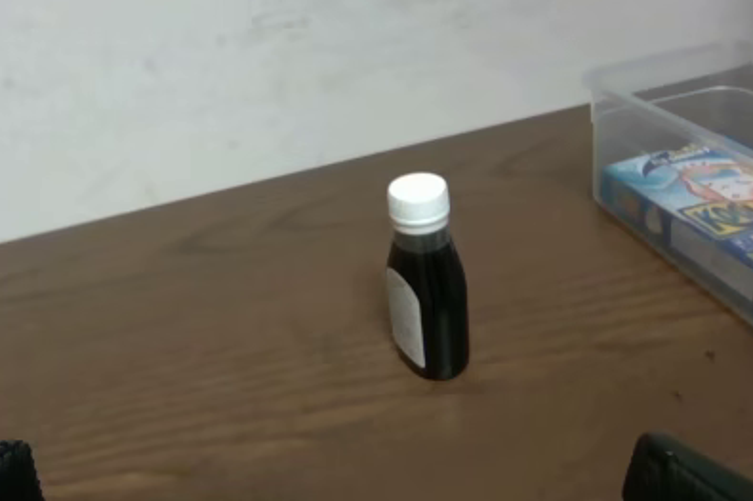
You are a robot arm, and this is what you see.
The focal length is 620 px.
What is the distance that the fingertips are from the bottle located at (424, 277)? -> About 0.226m from the bottle located at (424, 277).
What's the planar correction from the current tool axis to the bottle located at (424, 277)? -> The gripper should go 0.054m right and 0.078m down.
